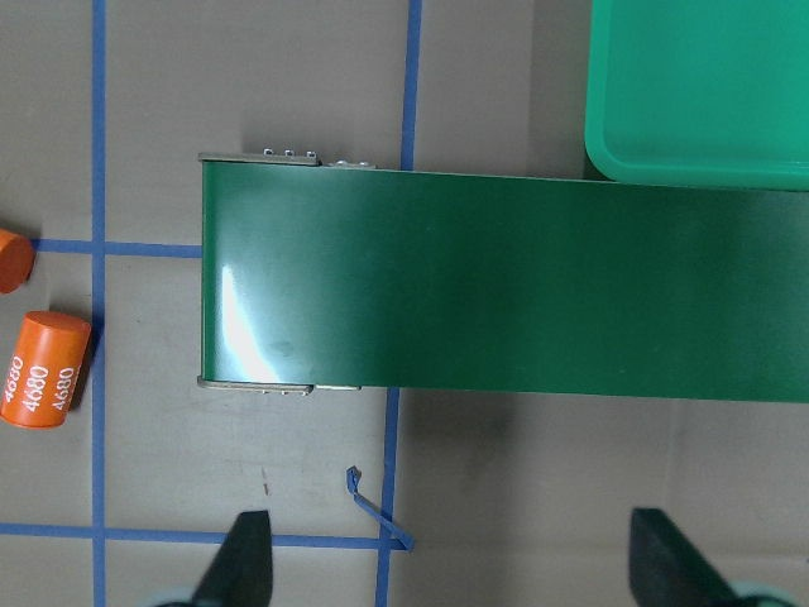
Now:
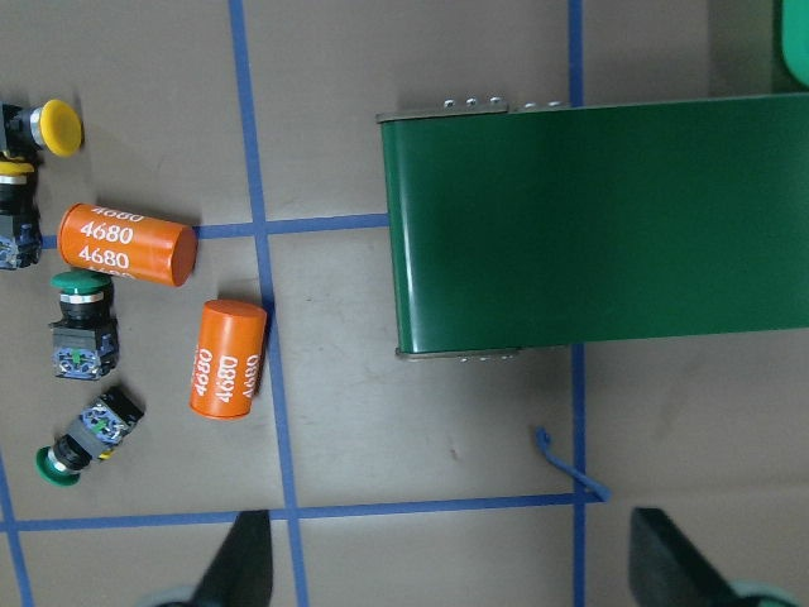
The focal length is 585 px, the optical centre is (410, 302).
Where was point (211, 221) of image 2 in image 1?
[51, 236]
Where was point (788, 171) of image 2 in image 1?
[566, 252]
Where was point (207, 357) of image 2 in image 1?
[19, 364]
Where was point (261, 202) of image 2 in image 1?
[102, 223]
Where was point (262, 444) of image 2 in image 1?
[75, 459]
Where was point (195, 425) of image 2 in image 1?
[10, 433]
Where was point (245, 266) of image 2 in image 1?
[80, 282]
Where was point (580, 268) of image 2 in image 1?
[375, 318]
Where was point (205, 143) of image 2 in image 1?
[54, 161]
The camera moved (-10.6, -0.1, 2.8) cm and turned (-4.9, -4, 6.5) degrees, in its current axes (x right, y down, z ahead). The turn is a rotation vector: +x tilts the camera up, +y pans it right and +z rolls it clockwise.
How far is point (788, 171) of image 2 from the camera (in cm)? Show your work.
In image 1: (566, 252)
Lens distortion: small
With the camera's turn undone = (566, 252) rotated by (4.9, 4, -6.5) degrees = (603, 179)
Disparity in x = 603 − 788 = -185 px
Pixels from centre = 603 − 410 = 193 px
Depth = (focal length × move right − pixels from centre × move ahead) / disparity = (585 × (-10.6) − 193 × 2.8) / (-185) = (-6201 − 540.4) / (-185) = -6741.4 / (-185) = 36.4 cm
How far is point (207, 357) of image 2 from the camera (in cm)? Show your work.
In image 1: (19, 364)
Lens distortion: small
With the camera's turn undone = (19, 364) rotated by (4.9, 4, -6.5) degrees = (84, 352)
Disparity in x = 84 − 207 = -123 px
Pixels from centre = 84 − 410 = -326 px
Depth = (focal length × move right − pixels from centre × move ahead) / disparity = (585 × (-10.6) − (-326) × 2.8) / (-123) = (-6201 − (-912.8)) / (-123) = -5288.2 / (-123) = 43.0 cm
